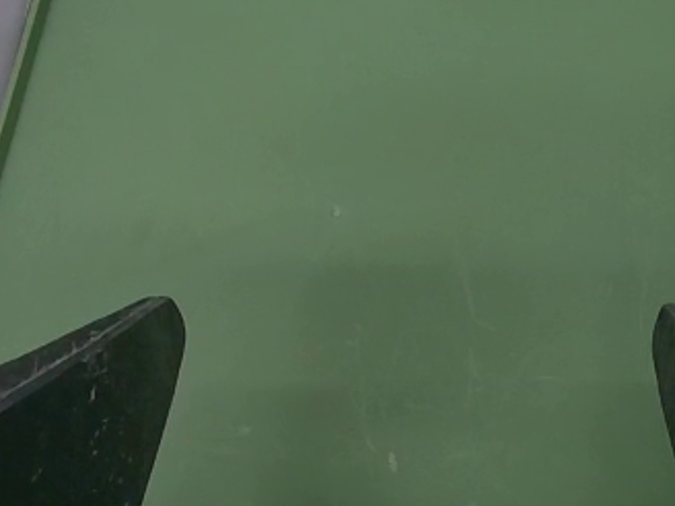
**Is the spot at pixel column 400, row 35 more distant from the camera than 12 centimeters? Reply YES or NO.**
YES

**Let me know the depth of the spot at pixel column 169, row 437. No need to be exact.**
The camera is 21 centimeters from the spot at pixel column 169, row 437.

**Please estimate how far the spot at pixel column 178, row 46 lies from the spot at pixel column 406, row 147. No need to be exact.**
My estimate is 8 centimeters.

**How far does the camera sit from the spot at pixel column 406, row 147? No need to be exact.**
It's about 22 centimeters away.

